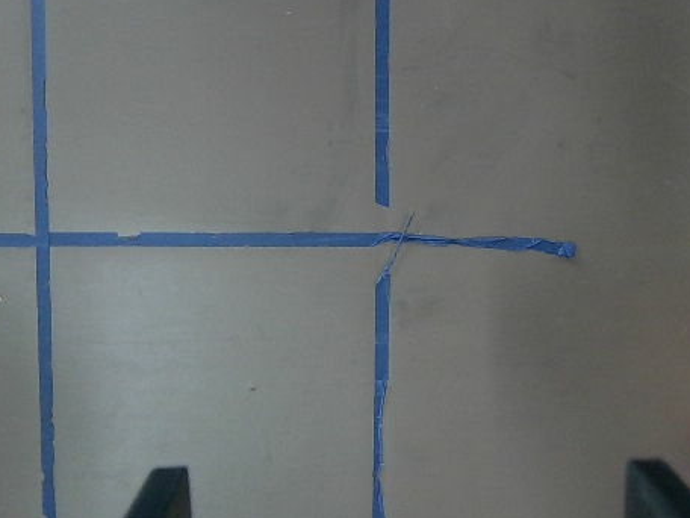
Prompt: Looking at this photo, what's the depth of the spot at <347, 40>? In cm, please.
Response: 48.2

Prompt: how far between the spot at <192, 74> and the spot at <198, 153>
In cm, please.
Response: 5.5

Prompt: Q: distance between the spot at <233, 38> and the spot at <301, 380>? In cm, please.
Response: 24.8

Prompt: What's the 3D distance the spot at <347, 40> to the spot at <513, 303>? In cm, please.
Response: 22.0

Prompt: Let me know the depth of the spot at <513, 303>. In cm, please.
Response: 50.1

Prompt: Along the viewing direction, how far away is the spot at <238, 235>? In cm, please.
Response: 50.3

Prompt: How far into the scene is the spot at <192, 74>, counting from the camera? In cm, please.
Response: 49.0

